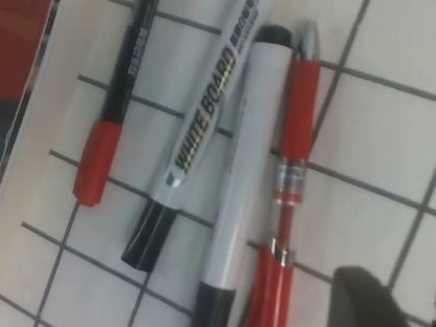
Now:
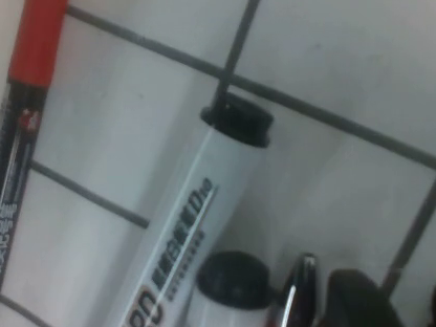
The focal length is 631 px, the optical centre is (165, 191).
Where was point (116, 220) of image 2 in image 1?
[205, 32]
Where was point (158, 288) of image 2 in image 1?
[233, 45]
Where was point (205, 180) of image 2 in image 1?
out of view
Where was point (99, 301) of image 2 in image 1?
[193, 82]
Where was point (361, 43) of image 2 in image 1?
out of view
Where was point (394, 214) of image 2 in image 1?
out of view
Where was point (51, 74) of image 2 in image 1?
out of view
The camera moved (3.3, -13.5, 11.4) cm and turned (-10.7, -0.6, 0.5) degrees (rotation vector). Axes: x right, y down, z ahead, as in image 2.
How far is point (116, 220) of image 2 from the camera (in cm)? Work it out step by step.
In image 1: (205, 32)
Lens distortion: small
With the camera's turn undone = (205, 32) rotated by (10.7, 0.6, -0.5) degrees = (213, -102)
Disparity in y = -102 - 220 = -322 px
Pixels from centre = -102 - 191 = -293 px
Depth = (focal length * move down - pixels from centre * move ahead) / disparity = (631 * (-13.5) - (-293) * 11.4) / (-322) = (-8518.5 - (-3340.2)) / (-322) = -5178.3 / (-322) = 16.1 cm
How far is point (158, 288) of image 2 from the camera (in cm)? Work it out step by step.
In image 1: (233, 45)
Lens distortion: small
With the camera's turn undone = (233, 45) rotated by (10.7, 0.6, -0.5) degrees = (242, -87)
Disparity in y = -87 - 288 = -375 px
Pixels from centre = -87 - 191 = -278 px
Depth = (focal length * move down - pixels from centre * move ahead) / disparity = (631 * (-13.5) - (-278) * 11.4) / (-375) = (-8518.5 - (-3169.2)) / (-375) = -5349.3 / (-375) = 14.3 cm
